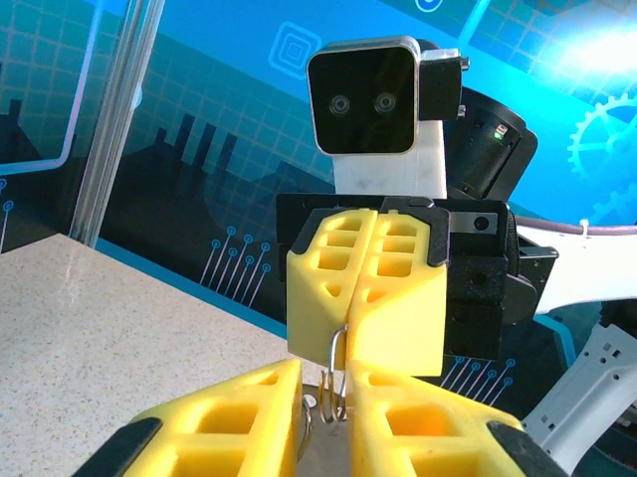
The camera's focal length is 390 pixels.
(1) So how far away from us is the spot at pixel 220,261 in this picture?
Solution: 0.774m
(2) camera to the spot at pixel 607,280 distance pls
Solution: 0.303m
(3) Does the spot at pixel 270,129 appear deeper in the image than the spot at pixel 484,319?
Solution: yes
